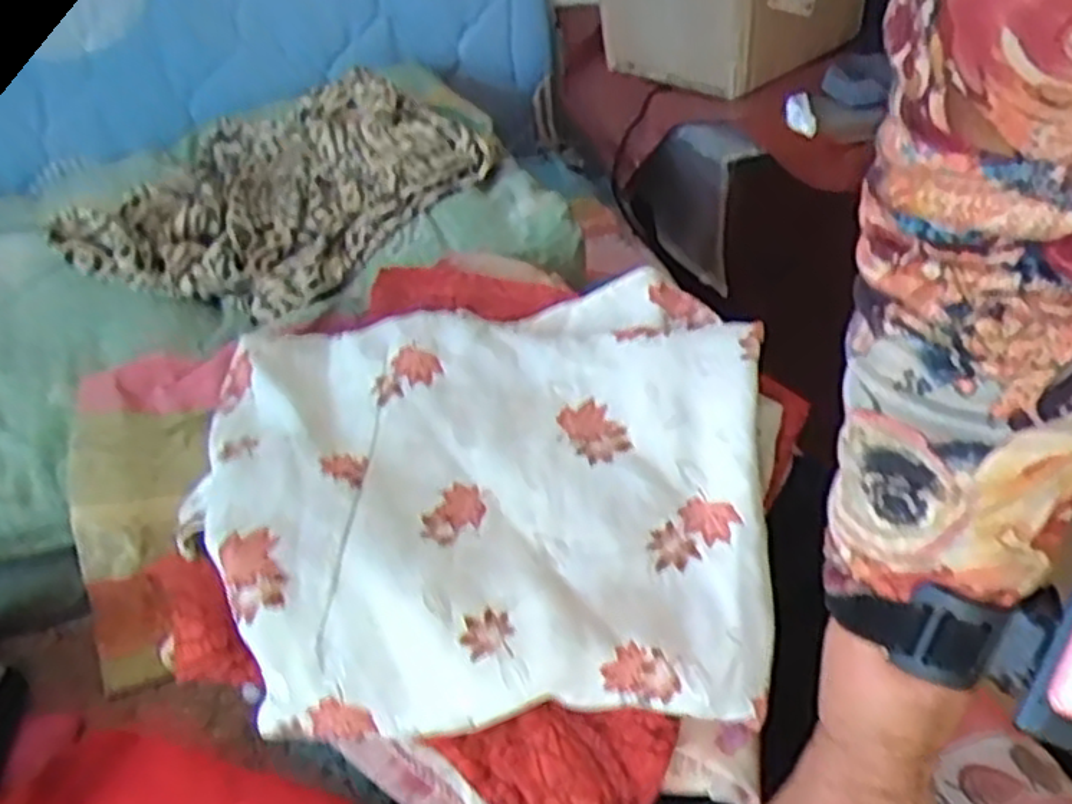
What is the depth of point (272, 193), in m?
0.766
